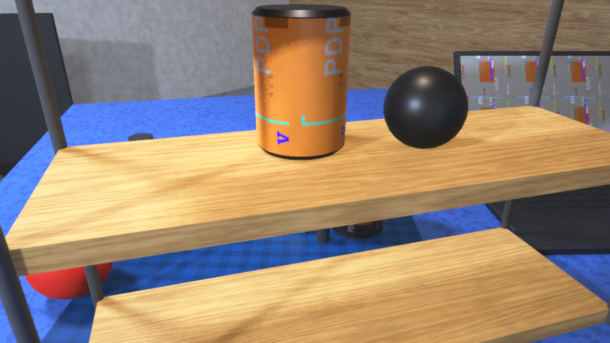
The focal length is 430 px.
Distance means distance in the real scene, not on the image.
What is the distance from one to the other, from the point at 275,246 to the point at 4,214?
39.7 cm

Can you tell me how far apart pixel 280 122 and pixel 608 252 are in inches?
18.26

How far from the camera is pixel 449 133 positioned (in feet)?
1.07

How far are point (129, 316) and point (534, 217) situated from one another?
51.9 cm

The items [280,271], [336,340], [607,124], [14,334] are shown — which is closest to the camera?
[14,334]

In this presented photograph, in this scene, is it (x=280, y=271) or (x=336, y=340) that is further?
(x=280, y=271)

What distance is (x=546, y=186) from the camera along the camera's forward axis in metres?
0.32

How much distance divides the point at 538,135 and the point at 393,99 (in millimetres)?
156

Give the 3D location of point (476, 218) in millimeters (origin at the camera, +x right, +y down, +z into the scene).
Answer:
(242, 67, 602)

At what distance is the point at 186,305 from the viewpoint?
1.355ft

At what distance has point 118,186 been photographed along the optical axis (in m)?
0.29

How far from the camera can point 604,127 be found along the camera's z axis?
73.9 centimetres

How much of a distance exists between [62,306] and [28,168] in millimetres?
416

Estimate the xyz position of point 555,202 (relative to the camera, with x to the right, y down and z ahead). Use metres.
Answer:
(0.366, 0.045, 0.622)

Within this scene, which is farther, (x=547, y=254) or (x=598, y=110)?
(x=598, y=110)

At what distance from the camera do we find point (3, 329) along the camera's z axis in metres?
0.41

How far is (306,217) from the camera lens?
267 mm

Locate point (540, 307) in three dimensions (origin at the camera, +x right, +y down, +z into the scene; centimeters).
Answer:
(22.9, 13.2, 41.4)

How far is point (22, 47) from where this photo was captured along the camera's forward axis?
94.94 inches

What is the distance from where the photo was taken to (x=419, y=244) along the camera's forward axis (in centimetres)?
50.9

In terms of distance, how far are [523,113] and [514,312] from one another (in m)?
0.20

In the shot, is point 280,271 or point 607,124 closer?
point 280,271

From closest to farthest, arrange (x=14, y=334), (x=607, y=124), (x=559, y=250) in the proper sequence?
(x=14, y=334) < (x=559, y=250) < (x=607, y=124)
